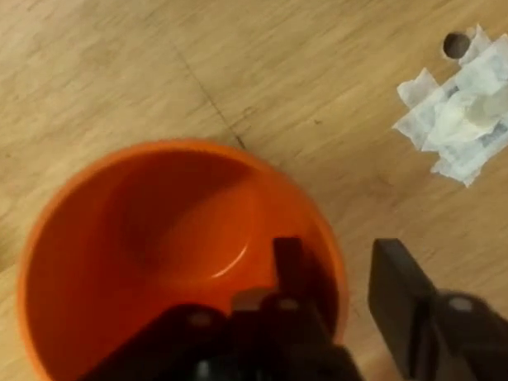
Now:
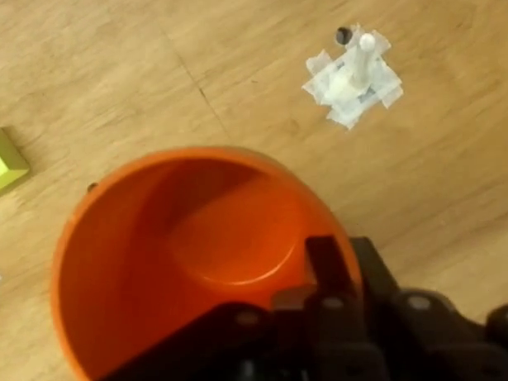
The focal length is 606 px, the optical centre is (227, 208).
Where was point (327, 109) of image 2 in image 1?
[432, 158]
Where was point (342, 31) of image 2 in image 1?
[453, 39]
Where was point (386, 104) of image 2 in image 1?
out of view
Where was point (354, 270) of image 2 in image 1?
on the gripper
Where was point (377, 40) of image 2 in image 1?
out of view
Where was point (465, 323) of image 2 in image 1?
on the gripper
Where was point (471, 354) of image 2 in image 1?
on the gripper
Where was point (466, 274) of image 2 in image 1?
out of view
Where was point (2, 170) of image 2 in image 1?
out of view
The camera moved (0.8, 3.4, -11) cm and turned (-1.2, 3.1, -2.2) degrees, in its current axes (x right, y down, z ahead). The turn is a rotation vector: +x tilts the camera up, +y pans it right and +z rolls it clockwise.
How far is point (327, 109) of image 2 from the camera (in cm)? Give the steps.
Same point in image 1: (432, 158)
Lens distortion: small
Corrected for the turn = (432, 158) rotated by (1.2, -3.1, 2.2) degrees = (398, 153)
Parallax in x = 398 - 327 = 71 px
Pixels from centre = 398 - 227 = 171 px
Depth = (focal length · move right - pixels from centre · move ahead) / parallax = (606 · 0.8 - 171 · (-11)) / 71 = (484.8 - (-1881)) / 71 = 2365.8 / 71 = 33.3 cm
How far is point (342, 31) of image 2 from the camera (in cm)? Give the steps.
Same point in image 1: (453, 39)
Lens distortion: small
Corrected for the turn = (453, 39) rotated by (1.2, -3.1, 2.2) degrees = (424, 37)
Parallax in x = 424 - 342 = 82 px
Pixels from centre = 424 - 227 = 197 px
Depth = (focal length · move right - pixels from centre · move ahead) / parallax = (606 · 0.8 - 197 · (-11)) / 82 = (484.8 - (-2167)) / 82 = 2651.8 / 82 = 32.3 cm
